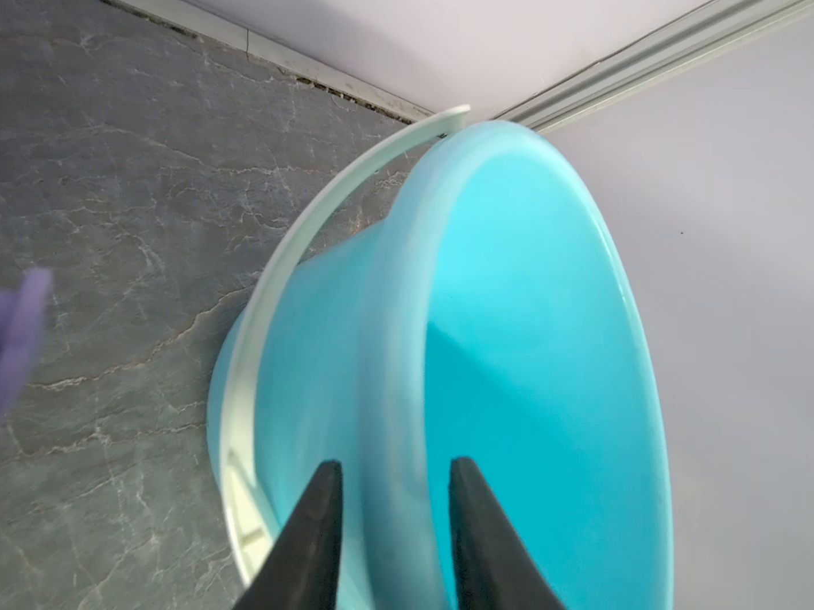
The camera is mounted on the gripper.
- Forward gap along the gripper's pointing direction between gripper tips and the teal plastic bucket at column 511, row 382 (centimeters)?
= 9.5
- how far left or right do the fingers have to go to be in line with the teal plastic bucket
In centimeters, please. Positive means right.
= 6.7
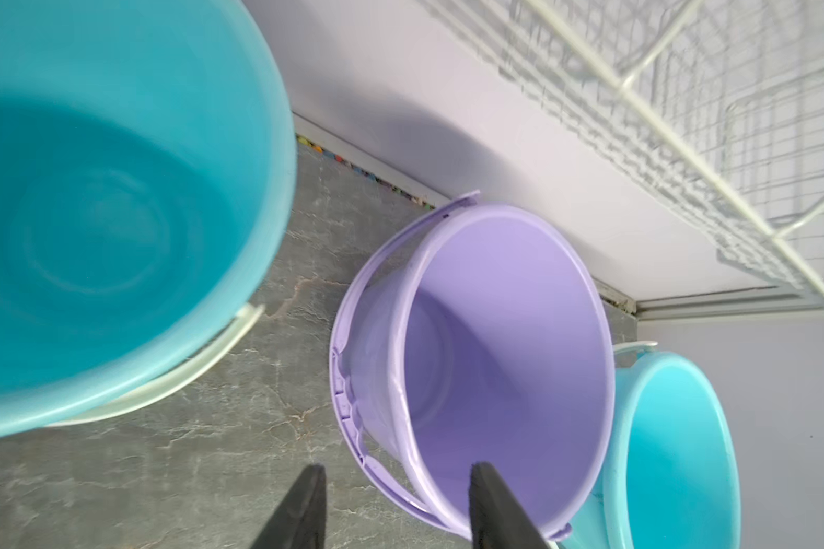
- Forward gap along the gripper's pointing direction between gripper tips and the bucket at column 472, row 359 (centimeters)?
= 22.7
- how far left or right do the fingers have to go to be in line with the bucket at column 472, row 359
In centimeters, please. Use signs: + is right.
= 8.4
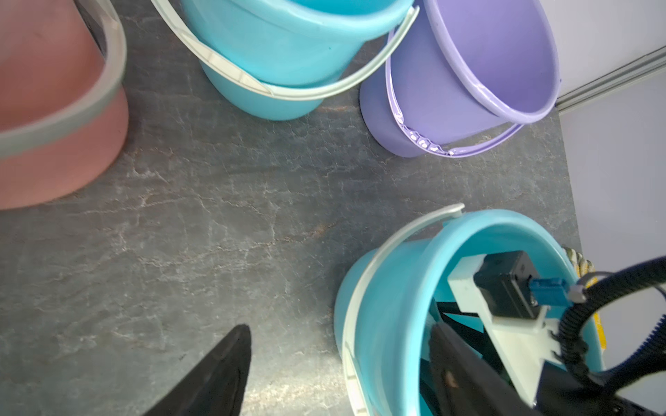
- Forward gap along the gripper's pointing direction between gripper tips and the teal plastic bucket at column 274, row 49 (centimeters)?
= 14.8
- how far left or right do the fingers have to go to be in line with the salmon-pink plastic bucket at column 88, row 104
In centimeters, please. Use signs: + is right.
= -14.2
